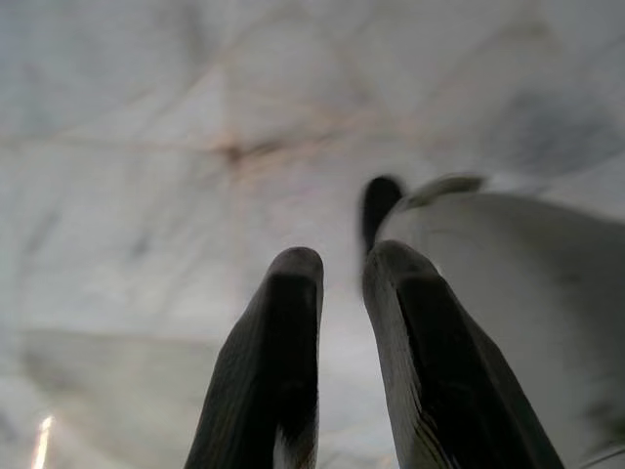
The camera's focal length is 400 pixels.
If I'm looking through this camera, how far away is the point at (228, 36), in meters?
0.615 m
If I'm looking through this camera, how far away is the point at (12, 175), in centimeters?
82.0 cm
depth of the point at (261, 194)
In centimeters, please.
63.0 cm
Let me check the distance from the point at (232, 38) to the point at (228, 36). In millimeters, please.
9 mm
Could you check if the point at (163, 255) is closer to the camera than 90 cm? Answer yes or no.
yes
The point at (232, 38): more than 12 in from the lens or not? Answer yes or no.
yes
